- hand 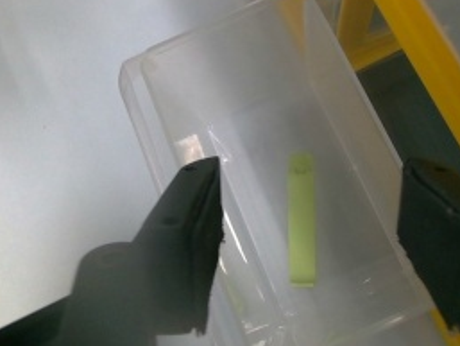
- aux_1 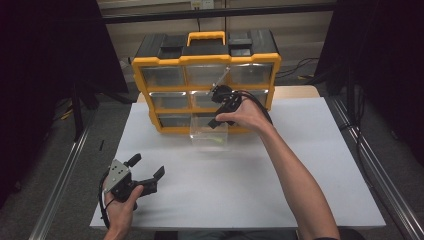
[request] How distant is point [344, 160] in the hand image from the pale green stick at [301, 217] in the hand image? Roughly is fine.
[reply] approximately 55 mm
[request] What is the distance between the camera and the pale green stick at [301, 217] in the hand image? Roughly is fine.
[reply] approximately 191 mm
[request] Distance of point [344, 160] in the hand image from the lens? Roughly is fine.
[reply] approximately 224 mm
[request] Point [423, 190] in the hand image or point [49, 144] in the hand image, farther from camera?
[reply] point [49, 144] in the hand image
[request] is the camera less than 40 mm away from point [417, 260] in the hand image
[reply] no
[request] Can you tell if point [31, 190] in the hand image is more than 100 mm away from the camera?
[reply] yes
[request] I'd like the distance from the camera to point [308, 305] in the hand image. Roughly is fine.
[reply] approximately 212 mm
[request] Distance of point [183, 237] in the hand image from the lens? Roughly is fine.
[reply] approximately 74 mm
